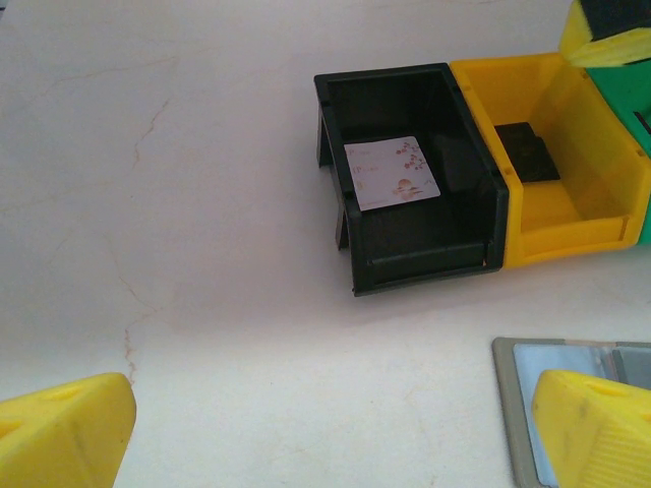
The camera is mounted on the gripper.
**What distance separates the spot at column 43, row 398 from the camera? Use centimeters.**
7.7 cm.

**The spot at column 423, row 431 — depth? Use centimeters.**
28.3 cm.

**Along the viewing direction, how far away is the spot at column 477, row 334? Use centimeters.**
31.7 cm.

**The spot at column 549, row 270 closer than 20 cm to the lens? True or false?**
False.

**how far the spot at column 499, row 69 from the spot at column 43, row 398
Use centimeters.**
39.4 cm.

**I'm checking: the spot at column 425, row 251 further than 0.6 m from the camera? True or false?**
False.

